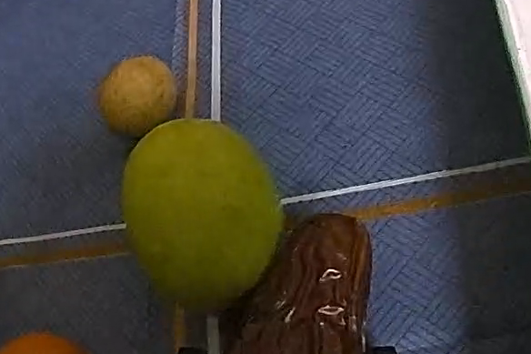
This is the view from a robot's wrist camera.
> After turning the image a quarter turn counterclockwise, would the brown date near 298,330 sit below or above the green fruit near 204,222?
Above.
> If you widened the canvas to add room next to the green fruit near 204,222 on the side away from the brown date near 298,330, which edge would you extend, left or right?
Left.
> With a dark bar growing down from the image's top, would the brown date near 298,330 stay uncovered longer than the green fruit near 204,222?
Yes.
